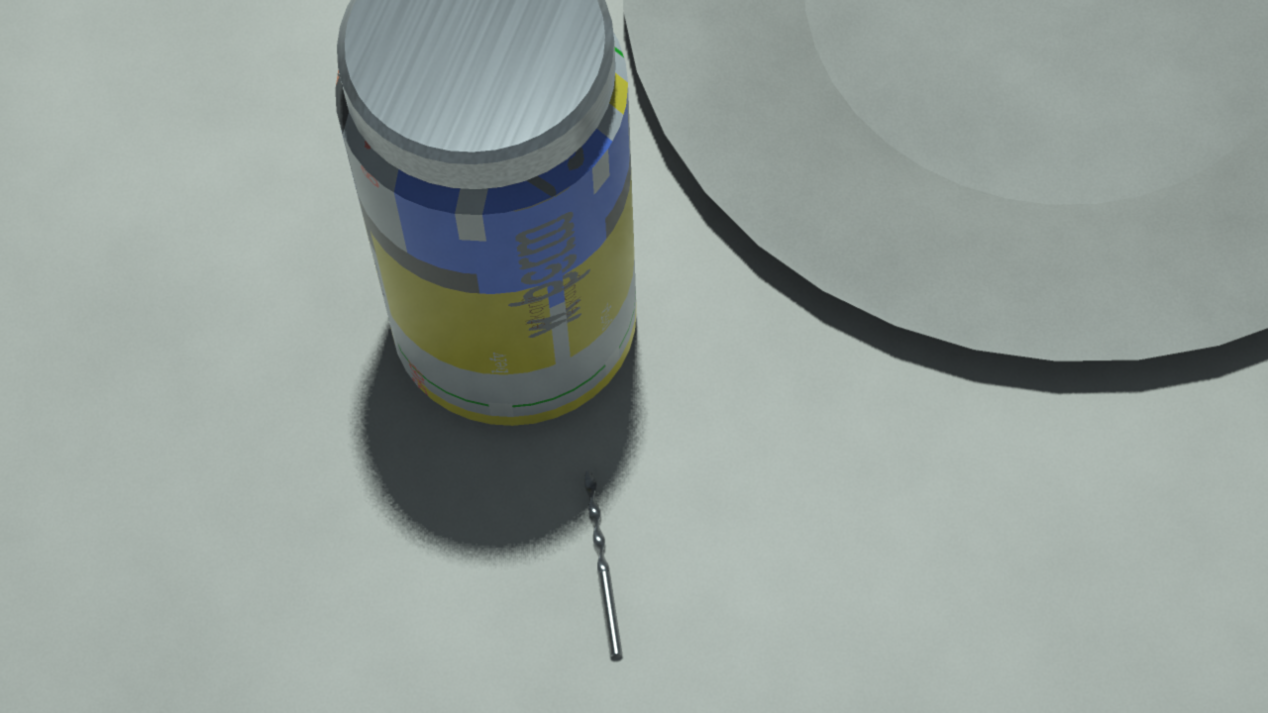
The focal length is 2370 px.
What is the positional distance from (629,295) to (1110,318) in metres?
0.132

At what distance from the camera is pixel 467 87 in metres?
0.524

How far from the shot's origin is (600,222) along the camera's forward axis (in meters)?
0.563

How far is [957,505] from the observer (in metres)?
0.633

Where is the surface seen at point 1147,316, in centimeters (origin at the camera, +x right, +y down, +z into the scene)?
(13.9, -1.1, 64.2)

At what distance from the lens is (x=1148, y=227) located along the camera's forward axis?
0.660 m

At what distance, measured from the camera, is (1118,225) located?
66.1 cm

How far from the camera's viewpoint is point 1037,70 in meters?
0.687

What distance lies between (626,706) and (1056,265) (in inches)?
6.70

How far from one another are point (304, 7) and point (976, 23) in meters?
0.199

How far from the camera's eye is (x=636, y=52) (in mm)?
679

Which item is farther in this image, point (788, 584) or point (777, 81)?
point (777, 81)

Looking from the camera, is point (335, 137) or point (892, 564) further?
point (335, 137)

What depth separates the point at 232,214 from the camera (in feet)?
2.216

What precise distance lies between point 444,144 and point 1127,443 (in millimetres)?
225

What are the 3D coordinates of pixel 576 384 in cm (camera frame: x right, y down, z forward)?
(-1.5, 0.7, 62.8)
